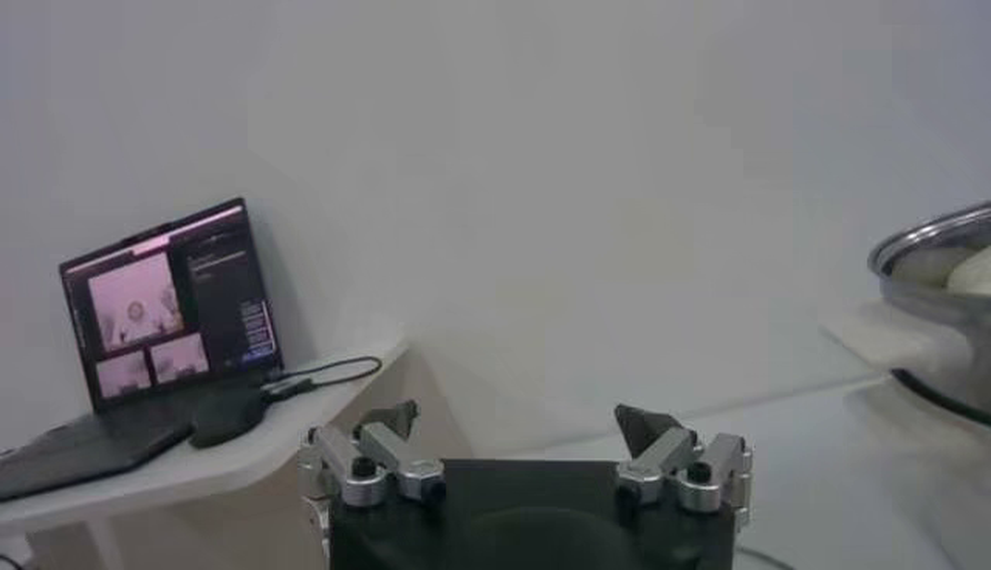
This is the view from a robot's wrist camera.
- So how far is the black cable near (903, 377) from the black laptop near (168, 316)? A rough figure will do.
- roughly 0.87 meters
